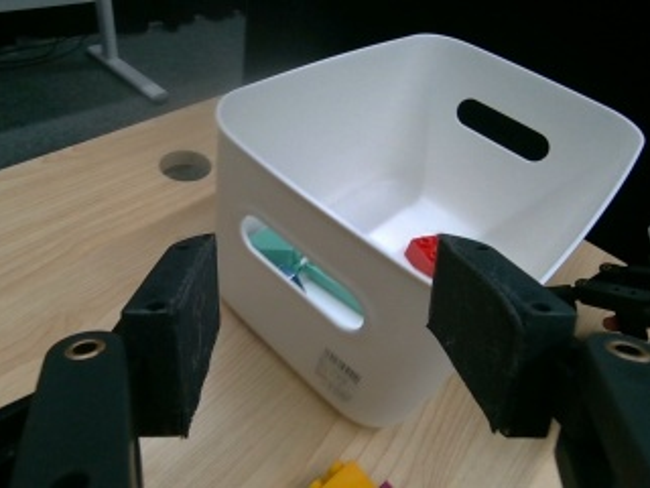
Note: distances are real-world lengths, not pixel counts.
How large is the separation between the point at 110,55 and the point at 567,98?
1.833 m

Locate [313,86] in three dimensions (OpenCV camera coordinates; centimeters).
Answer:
(-0.8, -10.4, 29.2)

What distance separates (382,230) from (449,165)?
0.087m

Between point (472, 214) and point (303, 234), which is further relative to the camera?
point (472, 214)

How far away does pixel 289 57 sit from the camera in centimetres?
137.0

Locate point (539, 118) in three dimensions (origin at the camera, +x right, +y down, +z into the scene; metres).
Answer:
(0.165, -0.097, 0.359)

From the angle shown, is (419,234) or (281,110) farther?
(419,234)

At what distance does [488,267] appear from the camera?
89 mm

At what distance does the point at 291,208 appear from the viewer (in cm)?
20.0

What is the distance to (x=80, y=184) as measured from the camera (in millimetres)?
368

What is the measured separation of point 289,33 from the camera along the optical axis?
1320mm

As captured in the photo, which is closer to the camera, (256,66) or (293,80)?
(293,80)

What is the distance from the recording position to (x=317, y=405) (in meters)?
0.283

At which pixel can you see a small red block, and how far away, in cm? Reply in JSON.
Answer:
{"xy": [423, 251], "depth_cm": 37.7}

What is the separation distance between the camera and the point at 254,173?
0.207 metres

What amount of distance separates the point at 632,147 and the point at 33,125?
1625mm

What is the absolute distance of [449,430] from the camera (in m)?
0.294

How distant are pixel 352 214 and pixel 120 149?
232 mm
